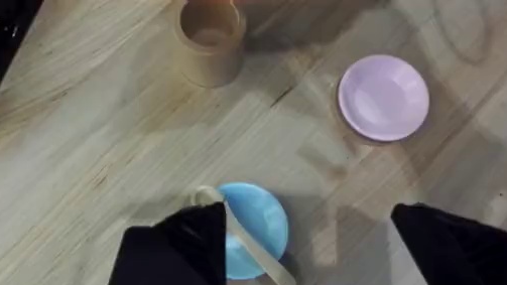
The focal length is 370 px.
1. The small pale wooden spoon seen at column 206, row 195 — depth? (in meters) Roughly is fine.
0.30 meters.
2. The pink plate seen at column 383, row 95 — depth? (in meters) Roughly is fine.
0.33 meters.
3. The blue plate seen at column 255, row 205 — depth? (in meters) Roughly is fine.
0.31 meters.
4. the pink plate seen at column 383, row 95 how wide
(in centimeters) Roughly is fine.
8 centimeters.
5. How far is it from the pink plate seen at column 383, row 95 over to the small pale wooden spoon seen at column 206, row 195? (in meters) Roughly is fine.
0.18 meters.
